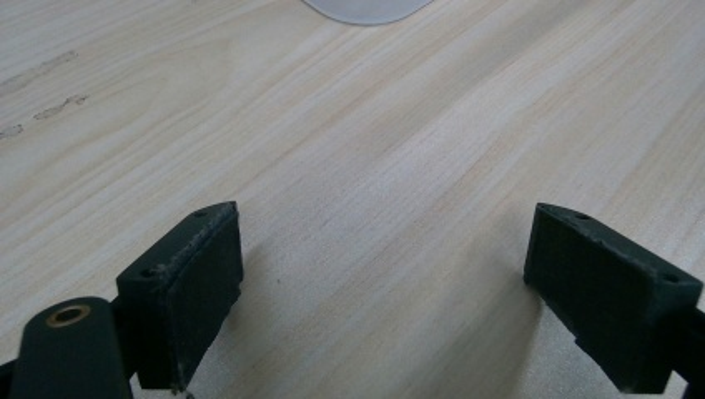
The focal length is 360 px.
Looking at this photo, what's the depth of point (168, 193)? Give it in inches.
About 6.1 in.
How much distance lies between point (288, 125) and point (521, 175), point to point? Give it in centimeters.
About 10.7 cm.
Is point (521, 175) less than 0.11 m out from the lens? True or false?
False.
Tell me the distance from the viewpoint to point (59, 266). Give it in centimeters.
About 14.1 cm.
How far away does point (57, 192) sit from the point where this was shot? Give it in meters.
About 0.155 m.
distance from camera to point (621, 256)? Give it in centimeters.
About 7.5 cm.
